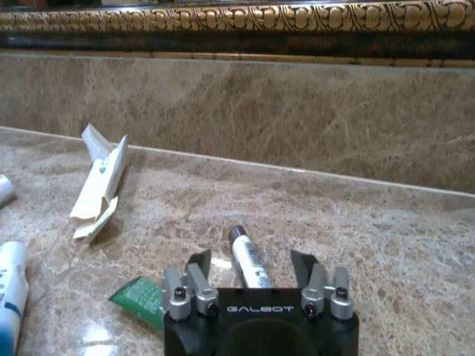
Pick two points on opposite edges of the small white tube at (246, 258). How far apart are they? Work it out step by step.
True size ≈ 2.3 cm
Edge pixels: (236, 264), (257, 254)
Apparent size = √((257 − 236)² + (264 − 254)²) = 23 px
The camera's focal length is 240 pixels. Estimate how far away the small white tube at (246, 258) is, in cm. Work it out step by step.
Distance from the camera = focal length × true size ÷ apparent size = 240 × 2.3 ÷ 23 = 24.0 cm
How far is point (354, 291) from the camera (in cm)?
23.9
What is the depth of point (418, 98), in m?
0.298
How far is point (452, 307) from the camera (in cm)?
22.3
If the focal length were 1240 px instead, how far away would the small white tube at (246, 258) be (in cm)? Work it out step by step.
Distance from the camera = focal length × true size ÷ apparent size = 1240 × 2.3 ÷ 23 = 124.0 cm
